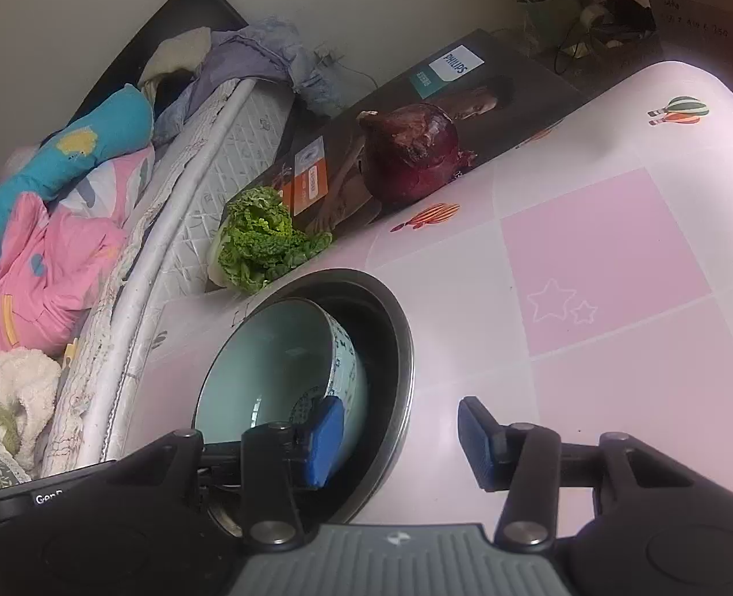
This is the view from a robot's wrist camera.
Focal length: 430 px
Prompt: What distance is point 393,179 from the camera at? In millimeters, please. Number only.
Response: 365

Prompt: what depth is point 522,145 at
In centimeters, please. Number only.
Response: 34.6

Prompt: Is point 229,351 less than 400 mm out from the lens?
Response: Yes.

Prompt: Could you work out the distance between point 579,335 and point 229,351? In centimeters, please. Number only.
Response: 20.4

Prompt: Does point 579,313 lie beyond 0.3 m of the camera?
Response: No.

